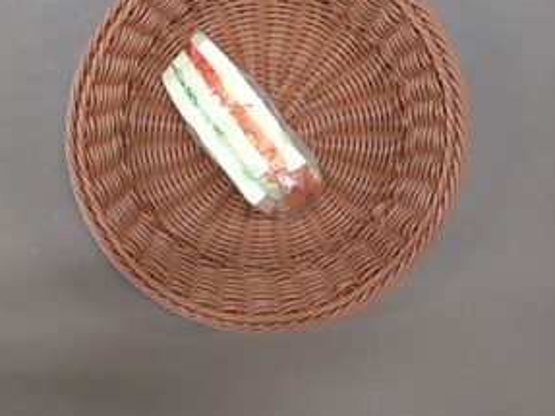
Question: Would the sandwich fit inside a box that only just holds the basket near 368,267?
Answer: yes

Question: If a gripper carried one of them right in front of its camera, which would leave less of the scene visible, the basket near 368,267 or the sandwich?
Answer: the basket

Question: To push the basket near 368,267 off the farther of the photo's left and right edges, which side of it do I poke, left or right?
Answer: right

